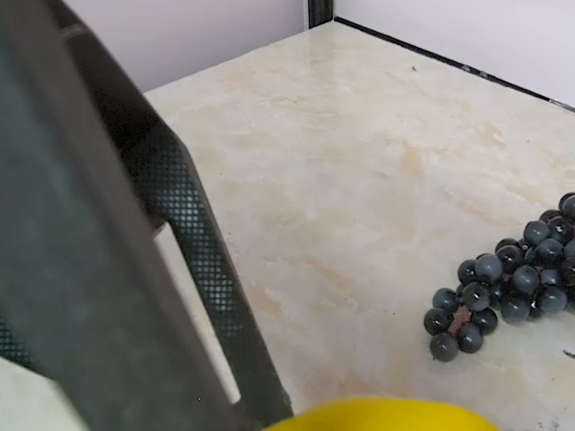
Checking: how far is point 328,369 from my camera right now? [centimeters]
32.0
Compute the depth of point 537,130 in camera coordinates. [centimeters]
51.8
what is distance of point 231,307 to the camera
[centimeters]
12.4
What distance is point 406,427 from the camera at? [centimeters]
6.7
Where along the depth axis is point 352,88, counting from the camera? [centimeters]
61.5
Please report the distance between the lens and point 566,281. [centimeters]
30.9
